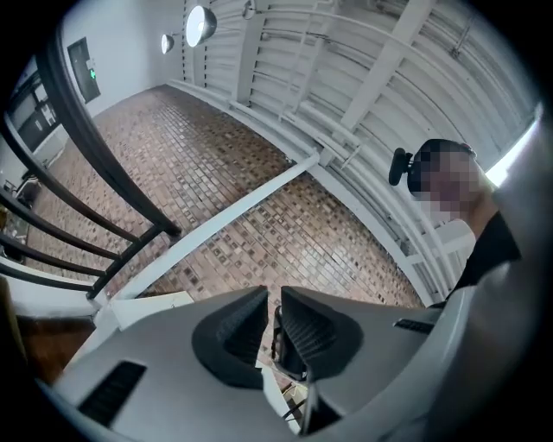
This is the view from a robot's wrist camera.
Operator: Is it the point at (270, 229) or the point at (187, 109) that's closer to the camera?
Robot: point at (270, 229)
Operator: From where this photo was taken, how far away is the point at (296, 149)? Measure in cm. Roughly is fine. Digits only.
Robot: 167
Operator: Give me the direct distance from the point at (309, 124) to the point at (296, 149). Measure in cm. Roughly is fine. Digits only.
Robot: 38
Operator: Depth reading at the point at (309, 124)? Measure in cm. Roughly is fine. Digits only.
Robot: 136
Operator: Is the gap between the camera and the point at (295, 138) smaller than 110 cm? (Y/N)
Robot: N
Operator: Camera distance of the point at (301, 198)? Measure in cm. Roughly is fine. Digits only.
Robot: 133
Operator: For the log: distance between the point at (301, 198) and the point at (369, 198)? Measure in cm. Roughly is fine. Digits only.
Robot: 129
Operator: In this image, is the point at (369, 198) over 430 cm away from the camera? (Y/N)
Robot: N
